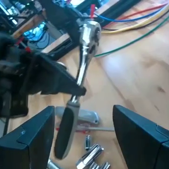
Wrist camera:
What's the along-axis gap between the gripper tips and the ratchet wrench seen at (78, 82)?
Around 10.1cm to go.
